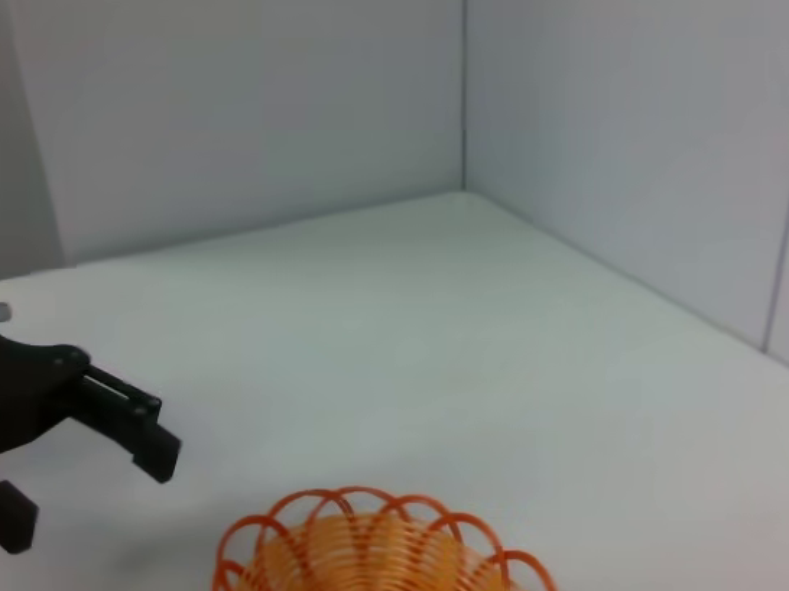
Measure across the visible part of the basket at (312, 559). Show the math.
Physical span ~ 13.1 cm
Edge pixels: (216, 562), (539, 562)
Span in pixels = 539 - 216 = 323 px
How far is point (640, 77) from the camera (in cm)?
62.2
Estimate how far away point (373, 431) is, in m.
0.514
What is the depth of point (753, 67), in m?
0.533
